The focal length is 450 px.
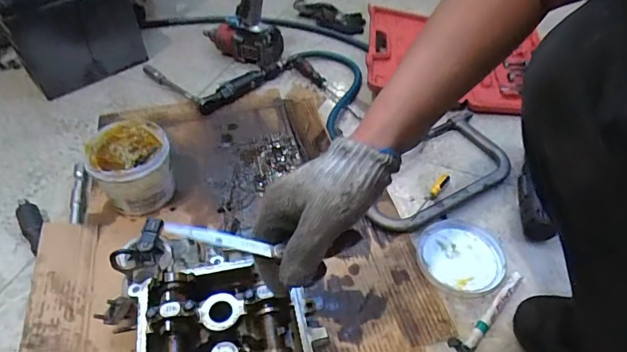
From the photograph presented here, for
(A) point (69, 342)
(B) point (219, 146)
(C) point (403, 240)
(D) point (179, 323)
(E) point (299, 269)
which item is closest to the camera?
(E) point (299, 269)

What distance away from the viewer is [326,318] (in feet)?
1.93

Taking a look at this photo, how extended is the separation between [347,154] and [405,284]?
0.34 meters

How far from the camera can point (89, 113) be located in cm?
88.4

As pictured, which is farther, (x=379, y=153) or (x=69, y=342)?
(x=69, y=342)

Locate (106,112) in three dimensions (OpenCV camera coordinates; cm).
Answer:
(-41.1, -12.6, 88.8)

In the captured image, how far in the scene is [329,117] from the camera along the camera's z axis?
0.88 metres

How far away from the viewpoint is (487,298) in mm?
609

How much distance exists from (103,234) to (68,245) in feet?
0.16

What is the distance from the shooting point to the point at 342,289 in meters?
0.62

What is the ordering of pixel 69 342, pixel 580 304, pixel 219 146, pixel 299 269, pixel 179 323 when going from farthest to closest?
pixel 219 146 > pixel 69 342 > pixel 580 304 > pixel 179 323 > pixel 299 269

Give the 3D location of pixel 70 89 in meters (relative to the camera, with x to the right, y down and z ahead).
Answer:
(-0.514, -0.184, 0.947)

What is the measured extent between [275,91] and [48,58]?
0.46 metres

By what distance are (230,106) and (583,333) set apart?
0.68 meters

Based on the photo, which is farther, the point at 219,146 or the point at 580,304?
the point at 219,146

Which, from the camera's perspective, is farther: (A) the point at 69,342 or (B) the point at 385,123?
(A) the point at 69,342

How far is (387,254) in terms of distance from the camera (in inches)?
26.08

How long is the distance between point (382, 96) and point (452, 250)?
360 mm

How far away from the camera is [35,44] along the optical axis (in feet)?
2.85

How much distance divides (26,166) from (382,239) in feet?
2.06

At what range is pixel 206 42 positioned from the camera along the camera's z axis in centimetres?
101.8

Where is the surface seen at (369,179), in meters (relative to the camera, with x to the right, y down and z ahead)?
(0.044, 0.003, 0.354)

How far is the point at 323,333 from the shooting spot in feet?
1.48
